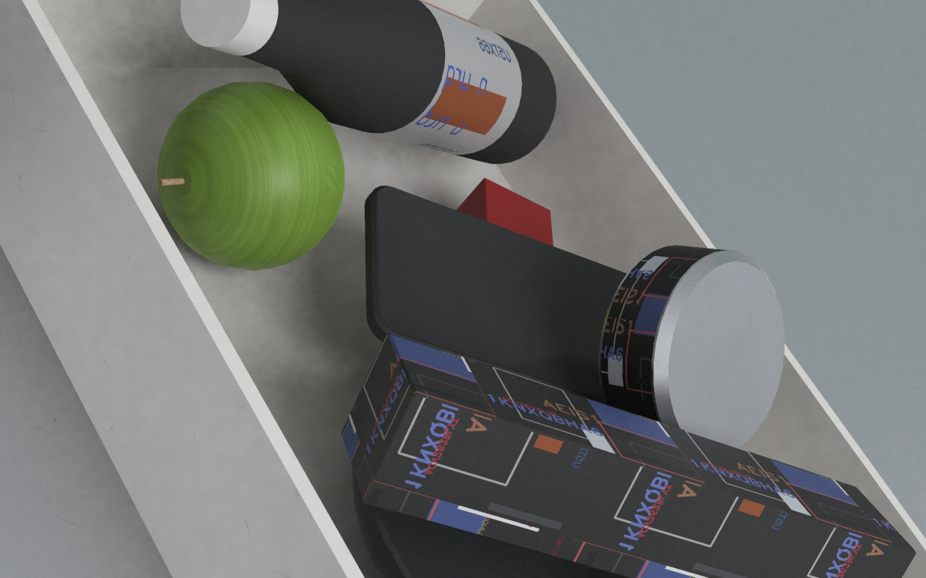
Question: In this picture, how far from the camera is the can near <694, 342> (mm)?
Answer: 576 mm

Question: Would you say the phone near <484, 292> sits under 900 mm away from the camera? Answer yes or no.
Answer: yes

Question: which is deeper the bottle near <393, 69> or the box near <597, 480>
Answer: the bottle

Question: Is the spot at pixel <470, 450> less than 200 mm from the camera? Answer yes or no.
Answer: no

